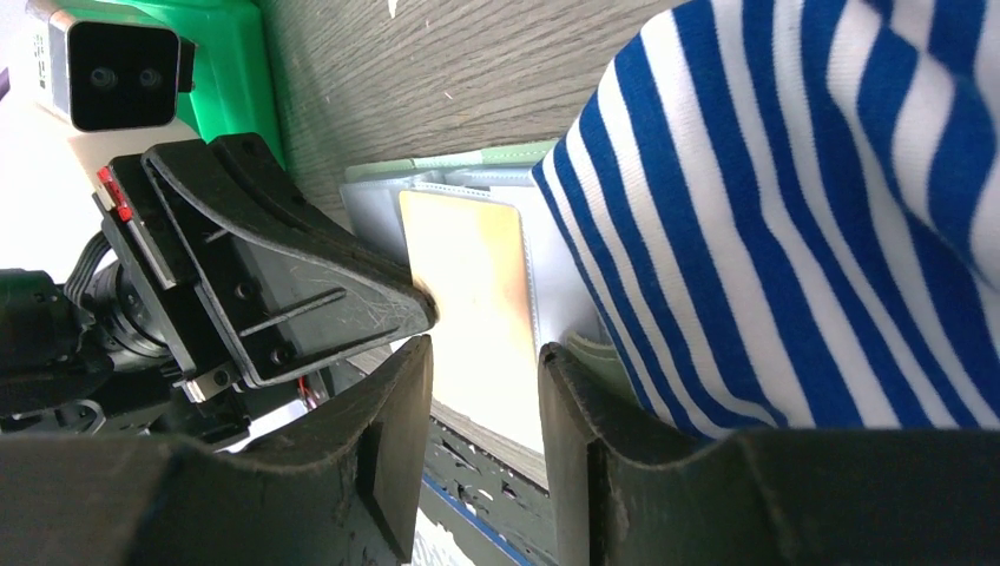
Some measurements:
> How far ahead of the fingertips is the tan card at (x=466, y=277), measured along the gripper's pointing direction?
roughly 2.9 cm
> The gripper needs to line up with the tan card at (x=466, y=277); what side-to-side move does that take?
0.6 cm left
